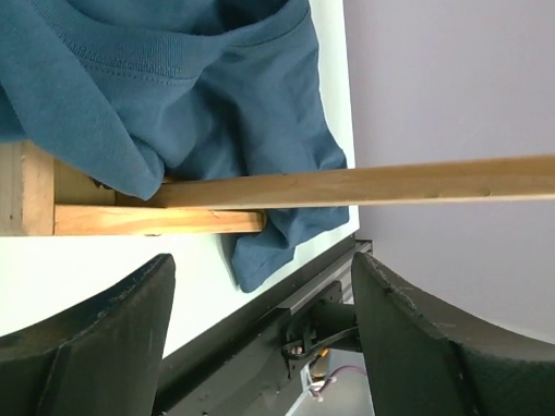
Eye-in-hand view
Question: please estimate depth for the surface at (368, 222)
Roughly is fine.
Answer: It's roughly 862 mm from the lens.

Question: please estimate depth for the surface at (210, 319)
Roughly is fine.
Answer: It's roughly 393 mm from the lens.

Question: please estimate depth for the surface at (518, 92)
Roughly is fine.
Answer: It's roughly 716 mm from the lens.

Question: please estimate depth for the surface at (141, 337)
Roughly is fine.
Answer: It's roughly 108 mm from the lens.

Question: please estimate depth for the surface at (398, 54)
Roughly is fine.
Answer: It's roughly 793 mm from the lens.

